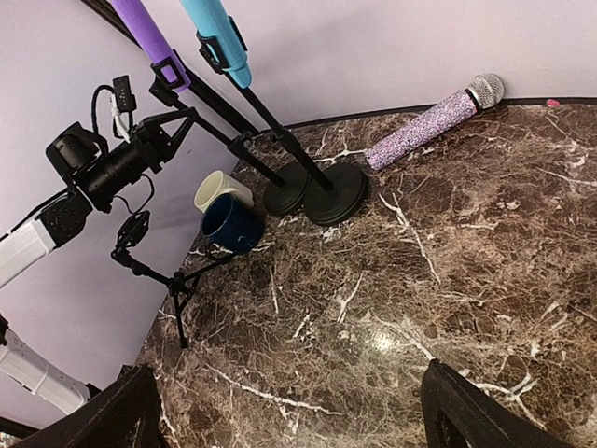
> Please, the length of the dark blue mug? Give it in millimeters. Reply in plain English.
Taking its longest dimension, the dark blue mug measures about 116 mm.
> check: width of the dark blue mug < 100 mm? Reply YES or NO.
YES.
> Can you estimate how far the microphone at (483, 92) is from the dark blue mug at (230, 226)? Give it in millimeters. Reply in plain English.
From the dark blue mug at (230, 226) to the microphone at (483, 92) it is 449 mm.
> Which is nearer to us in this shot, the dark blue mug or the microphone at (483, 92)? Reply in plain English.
Depth-wise, of the dark blue mug and the microphone at (483, 92), the nearer is the microphone.
